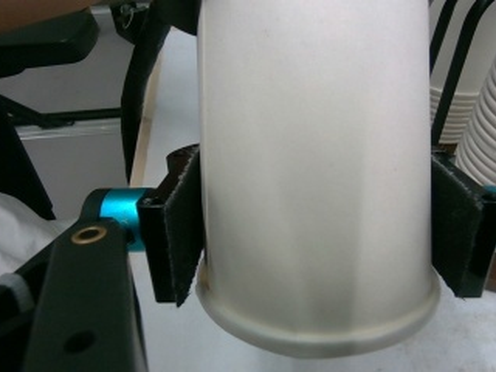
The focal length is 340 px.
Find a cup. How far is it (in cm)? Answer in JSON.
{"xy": [316, 140], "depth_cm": 7.5}
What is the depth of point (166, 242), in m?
0.078
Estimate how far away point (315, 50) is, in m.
0.071
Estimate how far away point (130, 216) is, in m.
0.082
